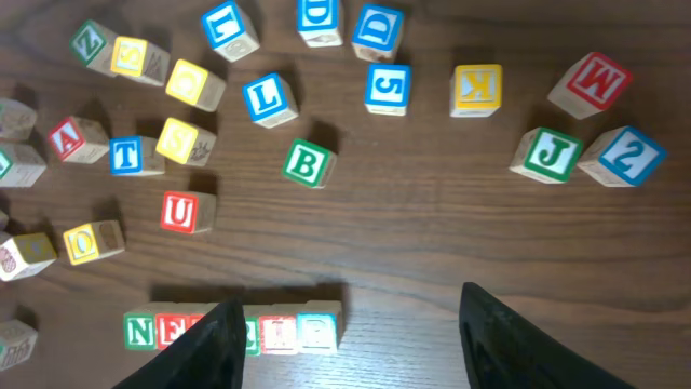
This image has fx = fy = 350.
<question>To extend this photo's scene beyond the gripper, continuing away from the yellow-faced cube near [476, 81], should I add canvas on the left or right edge?</question>
<answer>Left.</answer>
<question>If the aim is to nudge the yellow-faced cube near [476, 81] so it ends up further from the yellow cube near [195, 86], should the gripper contact the yellow-faced cube near [476, 81] on its left or right side from the camera's perspective?</question>
<answer>Left.</answer>
